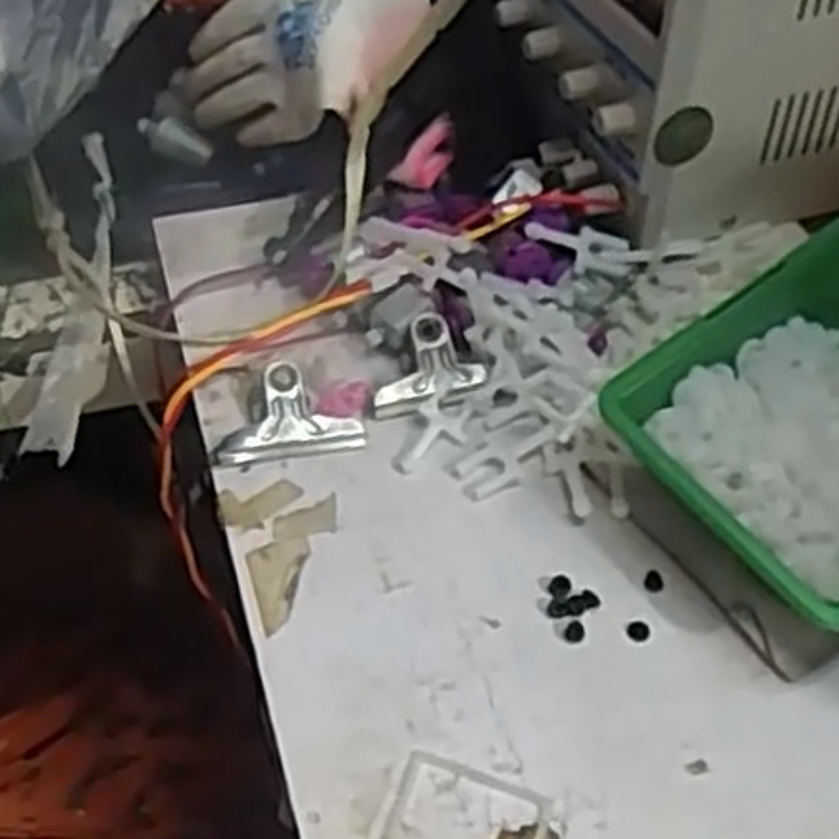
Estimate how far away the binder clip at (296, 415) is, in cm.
47.0
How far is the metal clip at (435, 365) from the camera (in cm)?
48.2
